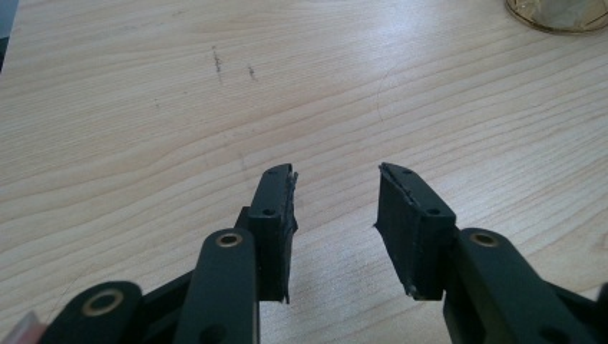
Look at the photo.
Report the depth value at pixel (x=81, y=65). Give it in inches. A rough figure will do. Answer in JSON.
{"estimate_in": 9}
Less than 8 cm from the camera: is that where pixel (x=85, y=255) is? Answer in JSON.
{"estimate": false}
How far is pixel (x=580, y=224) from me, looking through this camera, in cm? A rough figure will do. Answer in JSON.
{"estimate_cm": 14}
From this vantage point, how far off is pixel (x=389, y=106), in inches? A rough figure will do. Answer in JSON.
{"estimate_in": 7}
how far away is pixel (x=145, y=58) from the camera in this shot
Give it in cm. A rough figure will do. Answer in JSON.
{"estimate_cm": 22}
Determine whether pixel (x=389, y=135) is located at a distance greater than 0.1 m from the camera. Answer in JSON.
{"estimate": true}
